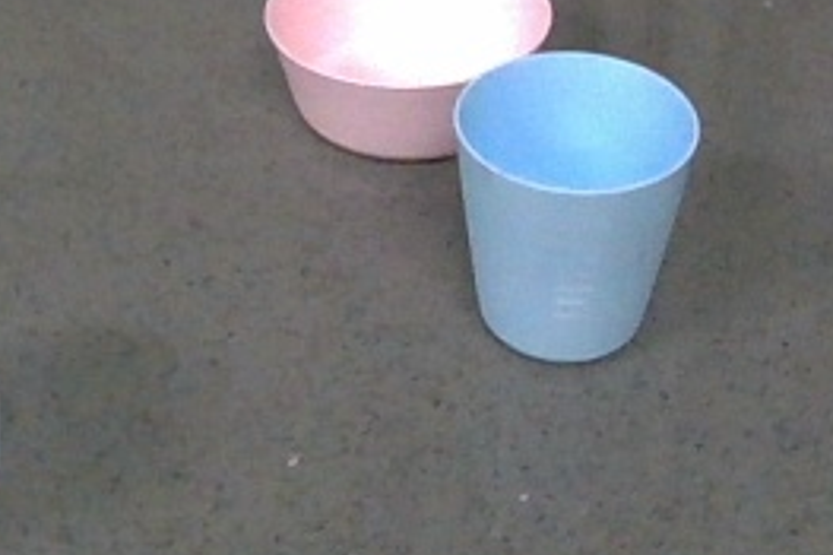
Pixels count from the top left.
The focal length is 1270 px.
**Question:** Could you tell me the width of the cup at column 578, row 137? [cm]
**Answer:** roughly 6.6 centimetres

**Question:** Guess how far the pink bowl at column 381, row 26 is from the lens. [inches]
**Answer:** I'd say 22.7 inches.

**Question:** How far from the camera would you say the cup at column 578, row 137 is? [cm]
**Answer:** It's roughly 43.6 centimetres from the lens.

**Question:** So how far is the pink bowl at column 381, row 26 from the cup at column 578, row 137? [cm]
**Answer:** That's roughly 16.5 centimetres.

